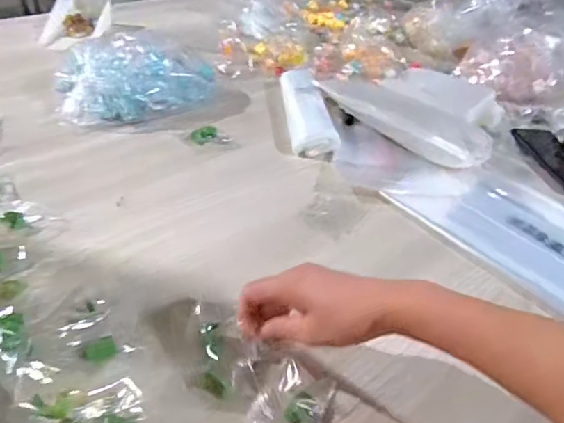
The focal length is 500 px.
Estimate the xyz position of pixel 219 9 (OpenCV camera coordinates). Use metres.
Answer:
(-0.141, -0.456, 1.125)

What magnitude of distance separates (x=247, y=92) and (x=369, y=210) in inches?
13.15

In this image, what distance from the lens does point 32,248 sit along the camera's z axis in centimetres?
52.5

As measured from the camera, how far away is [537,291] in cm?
52.9

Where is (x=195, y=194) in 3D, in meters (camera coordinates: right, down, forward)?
(-0.111, -0.022, 0.642)

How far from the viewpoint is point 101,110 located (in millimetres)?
707

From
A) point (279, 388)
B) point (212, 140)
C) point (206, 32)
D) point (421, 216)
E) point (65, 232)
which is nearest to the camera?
point (279, 388)

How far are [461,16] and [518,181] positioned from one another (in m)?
0.420

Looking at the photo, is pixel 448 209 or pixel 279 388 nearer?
pixel 279 388

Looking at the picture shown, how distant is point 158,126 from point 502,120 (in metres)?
0.527

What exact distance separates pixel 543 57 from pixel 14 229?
79.8 cm

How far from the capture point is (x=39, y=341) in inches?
16.56

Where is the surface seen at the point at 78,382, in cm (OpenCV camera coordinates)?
(-16.6, 13.9, 40.5)

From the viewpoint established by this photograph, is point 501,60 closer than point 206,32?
Yes

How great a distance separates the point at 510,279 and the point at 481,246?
0.052m

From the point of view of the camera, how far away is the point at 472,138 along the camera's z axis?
0.664 meters

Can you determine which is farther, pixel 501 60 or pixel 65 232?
pixel 501 60

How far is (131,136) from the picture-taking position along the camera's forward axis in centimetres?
70.2

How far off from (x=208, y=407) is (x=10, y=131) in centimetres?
49.4

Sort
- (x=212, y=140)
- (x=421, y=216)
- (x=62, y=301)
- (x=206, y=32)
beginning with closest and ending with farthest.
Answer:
(x=62, y=301) → (x=421, y=216) → (x=212, y=140) → (x=206, y=32)

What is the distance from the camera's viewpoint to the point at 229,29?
1.009 metres

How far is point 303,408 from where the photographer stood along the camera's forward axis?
406mm

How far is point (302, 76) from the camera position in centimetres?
80.5
